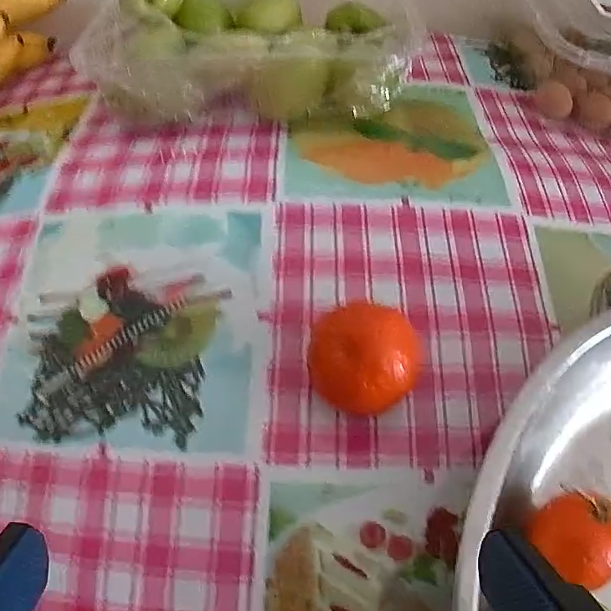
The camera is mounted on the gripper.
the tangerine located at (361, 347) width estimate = 4 centimeters
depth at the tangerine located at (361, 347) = 16 centimeters
